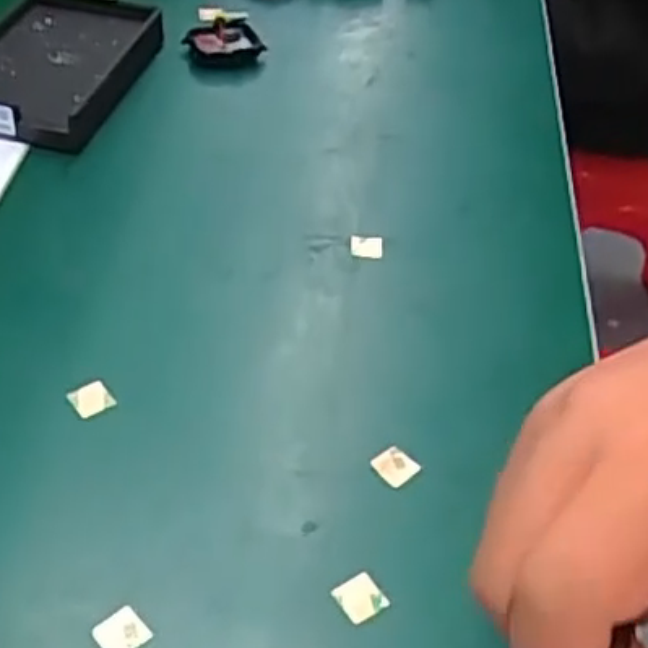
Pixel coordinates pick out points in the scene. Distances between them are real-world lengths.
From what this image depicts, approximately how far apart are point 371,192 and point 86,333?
0.590ft

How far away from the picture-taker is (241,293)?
471 mm

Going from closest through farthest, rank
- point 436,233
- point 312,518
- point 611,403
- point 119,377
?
point 611,403 < point 312,518 < point 119,377 < point 436,233

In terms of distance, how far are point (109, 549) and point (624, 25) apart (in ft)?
2.898

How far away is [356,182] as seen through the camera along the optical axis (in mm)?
539

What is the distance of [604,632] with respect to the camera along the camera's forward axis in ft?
0.699

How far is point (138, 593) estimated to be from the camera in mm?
349

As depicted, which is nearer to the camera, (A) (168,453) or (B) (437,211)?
(A) (168,453)

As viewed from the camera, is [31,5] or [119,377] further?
[31,5]

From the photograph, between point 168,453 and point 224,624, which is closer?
point 224,624

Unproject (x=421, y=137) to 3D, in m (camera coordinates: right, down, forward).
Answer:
(0.056, -0.107, 0.573)

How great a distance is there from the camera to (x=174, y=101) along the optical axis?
573 millimetres

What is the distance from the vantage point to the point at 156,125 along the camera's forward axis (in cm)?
54.6

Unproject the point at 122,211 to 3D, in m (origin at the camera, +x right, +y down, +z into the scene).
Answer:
(-0.101, -0.056, 0.498)

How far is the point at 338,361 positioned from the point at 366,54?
0.275m

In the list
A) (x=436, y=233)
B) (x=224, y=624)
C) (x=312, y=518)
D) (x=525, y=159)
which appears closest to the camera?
(x=224, y=624)

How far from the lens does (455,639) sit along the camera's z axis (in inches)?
13.68

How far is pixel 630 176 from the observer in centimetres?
118.8

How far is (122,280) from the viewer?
0.463 metres

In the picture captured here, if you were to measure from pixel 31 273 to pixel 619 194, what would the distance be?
2.920ft

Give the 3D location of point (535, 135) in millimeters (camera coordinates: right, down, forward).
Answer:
(125, -112, 595)

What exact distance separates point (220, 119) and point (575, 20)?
633 mm

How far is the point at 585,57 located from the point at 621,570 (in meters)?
0.936
